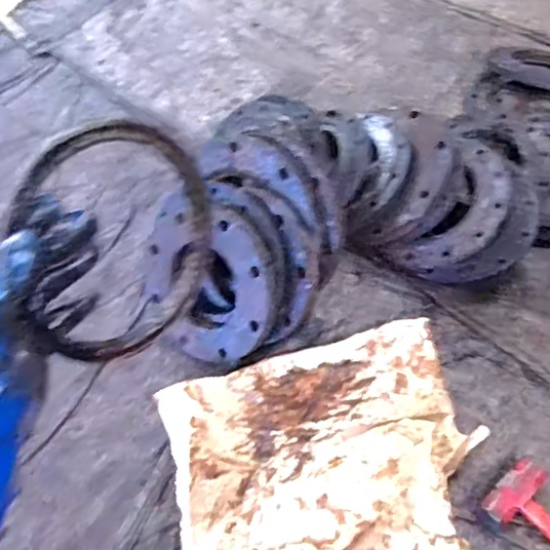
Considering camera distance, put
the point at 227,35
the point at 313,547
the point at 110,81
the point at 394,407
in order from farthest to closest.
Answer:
the point at 227,35
the point at 110,81
the point at 394,407
the point at 313,547

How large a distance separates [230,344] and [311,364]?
0.408ft

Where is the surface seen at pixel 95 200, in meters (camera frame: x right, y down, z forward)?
(-0.320, -0.133, 1.075)

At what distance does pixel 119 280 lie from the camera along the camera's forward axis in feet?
3.194

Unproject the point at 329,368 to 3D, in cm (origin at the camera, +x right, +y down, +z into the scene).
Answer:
(7.8, 13.4, 85.3)

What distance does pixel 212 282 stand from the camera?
0.866 metres

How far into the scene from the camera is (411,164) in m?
0.938

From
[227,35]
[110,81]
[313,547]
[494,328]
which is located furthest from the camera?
[227,35]

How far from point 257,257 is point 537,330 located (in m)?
0.447

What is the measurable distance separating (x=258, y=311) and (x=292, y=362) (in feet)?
0.368

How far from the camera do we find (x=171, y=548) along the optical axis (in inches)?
30.02

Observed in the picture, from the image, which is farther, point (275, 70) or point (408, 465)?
point (275, 70)

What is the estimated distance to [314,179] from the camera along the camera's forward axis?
0.812 meters

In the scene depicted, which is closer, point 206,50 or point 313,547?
point 313,547

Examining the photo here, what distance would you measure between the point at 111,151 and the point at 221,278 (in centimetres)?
39.9

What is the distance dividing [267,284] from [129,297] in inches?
11.16

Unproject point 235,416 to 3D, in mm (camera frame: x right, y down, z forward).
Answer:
(-55, 195, 827)

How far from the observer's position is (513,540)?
751 mm

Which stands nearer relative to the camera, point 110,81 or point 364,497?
point 364,497

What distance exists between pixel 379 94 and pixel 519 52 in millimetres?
277

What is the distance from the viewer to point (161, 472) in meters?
0.822

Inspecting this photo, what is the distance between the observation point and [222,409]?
0.823 metres

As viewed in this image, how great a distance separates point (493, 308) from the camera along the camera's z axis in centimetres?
93.3
